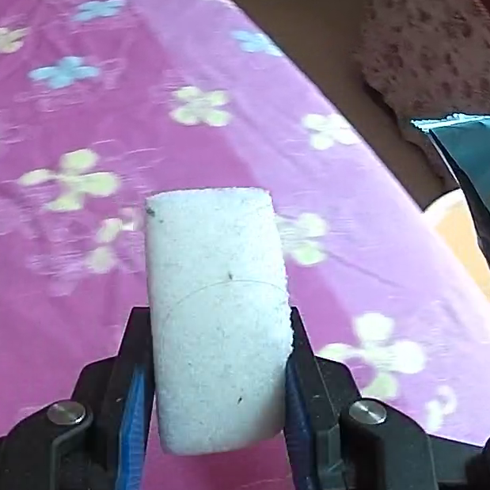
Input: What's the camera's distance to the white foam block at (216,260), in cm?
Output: 10.2 centimeters
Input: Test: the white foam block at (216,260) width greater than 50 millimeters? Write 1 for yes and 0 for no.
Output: 0
